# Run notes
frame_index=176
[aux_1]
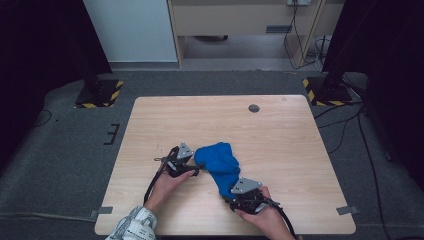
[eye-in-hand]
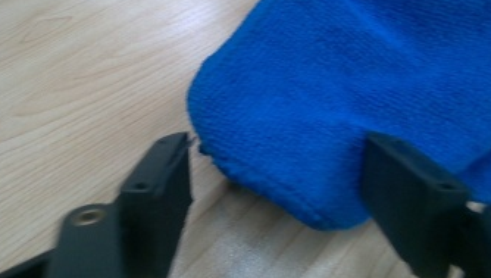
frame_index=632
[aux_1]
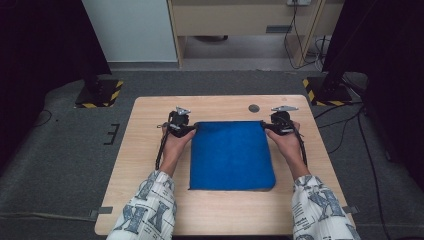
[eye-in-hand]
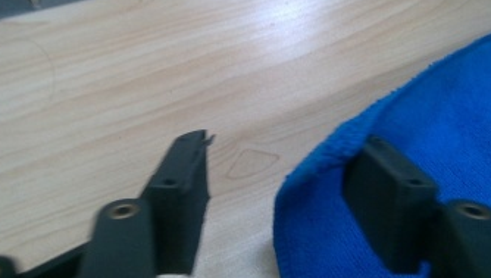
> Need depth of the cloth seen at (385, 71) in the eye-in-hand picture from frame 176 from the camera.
Roughly 117 mm.
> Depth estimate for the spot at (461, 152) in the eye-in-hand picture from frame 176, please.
That's 94 mm.
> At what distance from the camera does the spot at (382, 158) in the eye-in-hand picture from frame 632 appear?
That's 82 mm.
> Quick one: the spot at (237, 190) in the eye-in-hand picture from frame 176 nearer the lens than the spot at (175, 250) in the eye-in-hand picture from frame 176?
no
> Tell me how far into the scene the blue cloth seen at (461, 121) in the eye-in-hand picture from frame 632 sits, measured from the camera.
It's about 191 mm away.
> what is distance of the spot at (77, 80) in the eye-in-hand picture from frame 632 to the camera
202 mm.
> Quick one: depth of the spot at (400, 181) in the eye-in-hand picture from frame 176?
That's 76 mm.
